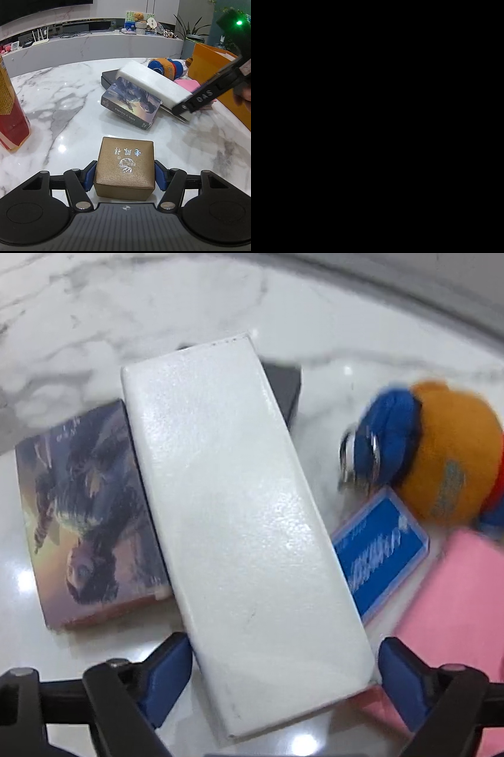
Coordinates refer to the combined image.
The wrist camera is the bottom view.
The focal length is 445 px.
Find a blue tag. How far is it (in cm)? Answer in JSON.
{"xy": [380, 550], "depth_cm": 19.8}
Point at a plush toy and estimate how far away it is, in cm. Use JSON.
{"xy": [454, 476], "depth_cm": 18.6}
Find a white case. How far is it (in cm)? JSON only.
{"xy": [245, 532], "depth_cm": 13.9}
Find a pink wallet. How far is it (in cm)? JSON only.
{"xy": [483, 608], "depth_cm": 17.9}
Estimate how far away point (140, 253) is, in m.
0.36
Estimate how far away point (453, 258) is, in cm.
113.2
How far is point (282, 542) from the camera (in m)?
0.14
